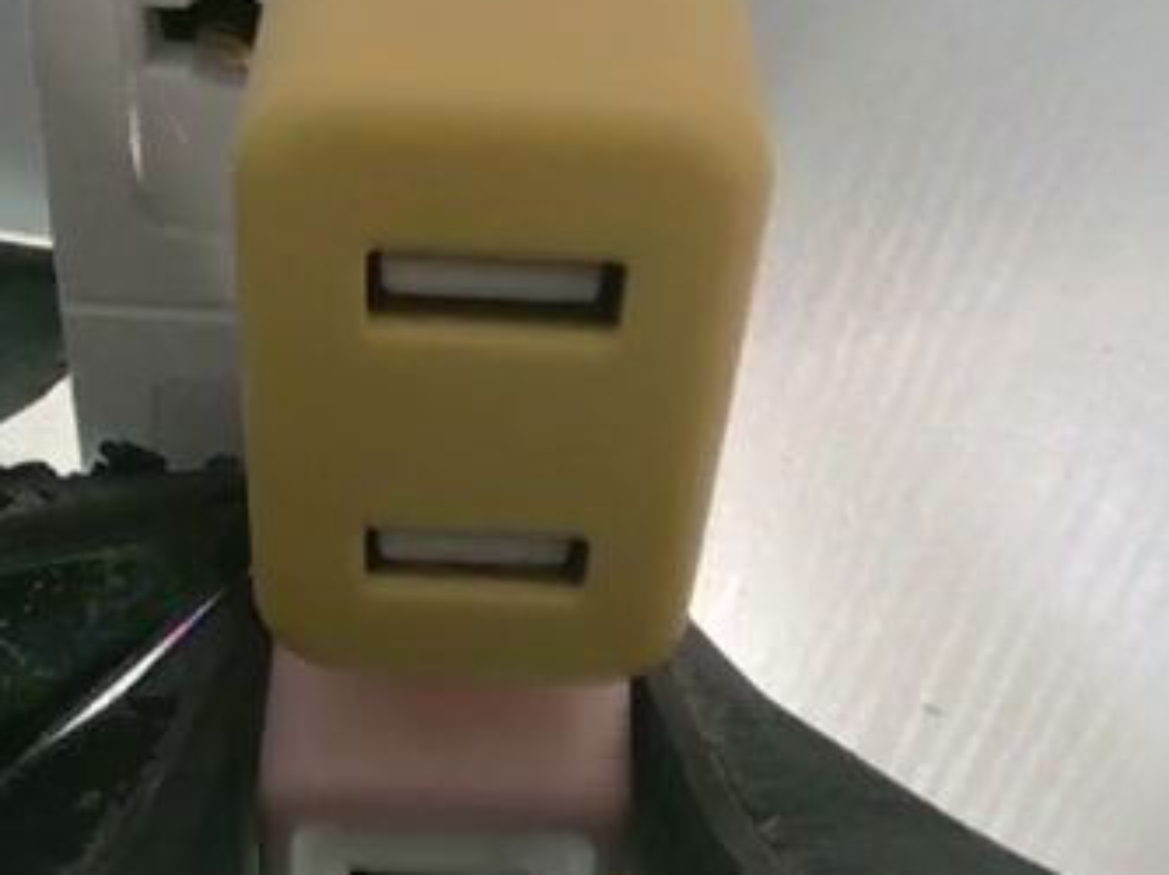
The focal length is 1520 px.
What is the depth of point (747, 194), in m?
0.072
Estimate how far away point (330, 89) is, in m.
0.071
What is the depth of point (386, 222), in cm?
7.3
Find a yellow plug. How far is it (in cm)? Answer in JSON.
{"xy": [502, 127], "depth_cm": 7.1}
